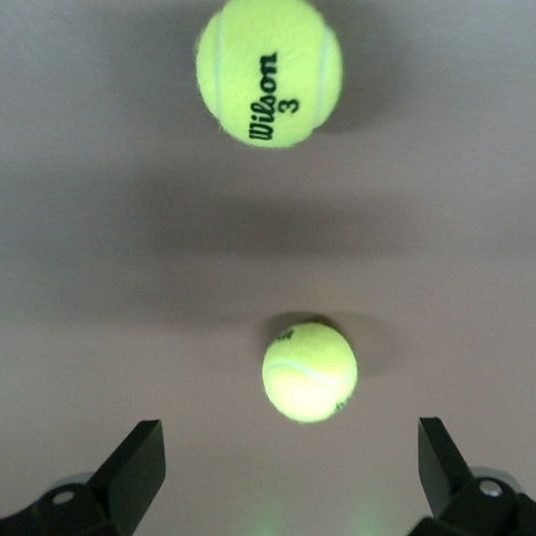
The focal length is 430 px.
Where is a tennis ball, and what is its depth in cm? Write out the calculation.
Position in the image: (268, 56)
Edge pixels: (197, 73), (341, 73)
Apparent span = 341 - 197 = 144 px
Physical span ≈ 6.7 cm
Depth = focal length × physical span / apparent span = 430 × 6.7 / 144 = 20.0 cm
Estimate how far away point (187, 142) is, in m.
0.262
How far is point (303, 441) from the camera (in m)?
0.405
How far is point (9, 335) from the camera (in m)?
0.363
